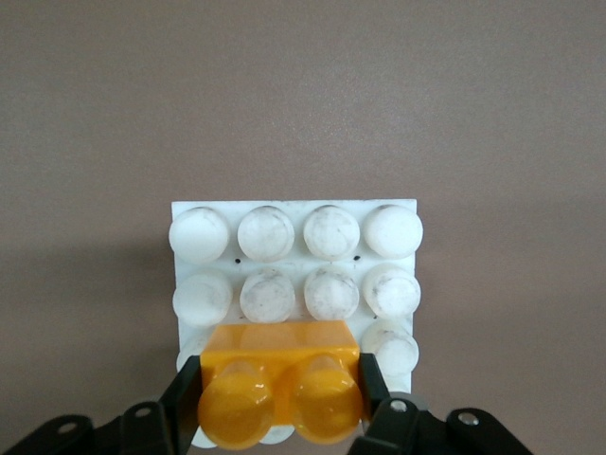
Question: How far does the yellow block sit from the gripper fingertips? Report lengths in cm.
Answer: 2.0 centimetres

